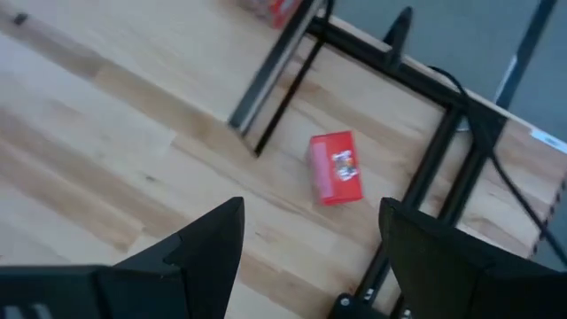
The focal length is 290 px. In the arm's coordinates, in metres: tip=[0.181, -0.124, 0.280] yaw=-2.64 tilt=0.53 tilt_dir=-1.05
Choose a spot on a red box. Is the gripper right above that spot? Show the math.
Red box: pixel (337, 168)
Spot straight below the gripper: (296, 211)
Gap right in the image: about 0.037 m
Gap up in the image: about 0.041 m
Image right, in the arm's axes = (cos(yaw), sin(yaw)) = (cos(-2.64), sin(-2.64)) = (-0.877, -0.481)
Image up, in the arm's axes = (-sin(yaw), cos(yaw)) = (0.481, -0.877)
Move = gap right * image right + gap up * image up = 0.037 * (-0.877, -0.481) + 0.041 * (0.481, -0.877) = (-0.013, -0.054) m
New position = tip + move = (0.181, -0.124) + (-0.013, -0.054) = (0.168, -0.178) m
Length of the move = sqrt((-0.013)^2 + (-0.054)^2) = 0.056 m
Lined up (within 0.02 m)? 0.056 >= 0.02, so no
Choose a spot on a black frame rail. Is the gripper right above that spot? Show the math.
Black frame rail: pixel (425, 97)
Spot straight below the gripper: (296, 211)
Gap right in the image: about 0.193 m
Gap up in the image: about 0.168 m
Image right, in the arm's axes = (cos(yaw), sin(yaw)) = (cos(-2.64), sin(-2.64)) = (-0.877, -0.481)
Image up, in the arm's axes = (-sin(yaw), cos(yaw)) = (0.481, -0.877)
Move = gap right * image right + gap up * image up = 0.193 * (-0.877, -0.481) + 0.168 * (0.481, -0.877) = (-0.088, -0.240) m
New position = tip + move = (0.181, -0.124) + (-0.088, -0.240) = (0.093, -0.364) m
Length of the move = sqrt((-0.088)^2 + (-0.240)^2) = 0.256 m
Lined up (within 0.02 m)? 0.256 >= 0.02, so no
